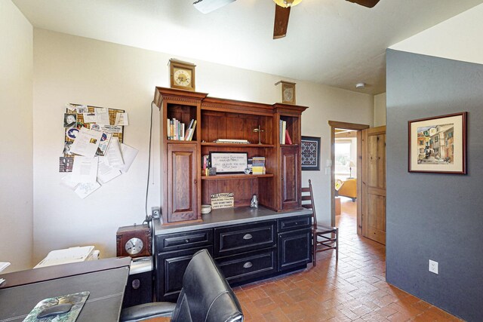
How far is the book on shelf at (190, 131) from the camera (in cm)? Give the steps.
Edge pixels: (193, 119), (187, 141)
Real size ≈ 24.0 cm
Size in pixels = sqrt((193 - 187)^2 + (141 - 119)^2) = 23 px
Focal length ≈ 220 px
Depth = focal length * real size / size in pixels = 220 * 24.0 / 23 = 229.6 cm
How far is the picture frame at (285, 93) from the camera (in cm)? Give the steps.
Edge pixels: (284, 80), (284, 103)
Real size ≈ 30.4 cm
Size in pixels = 103 - 80 = 23 px
Depth = focal length * real size / size in pixels = 220 * 30.4 / 23 = 290.8 cm
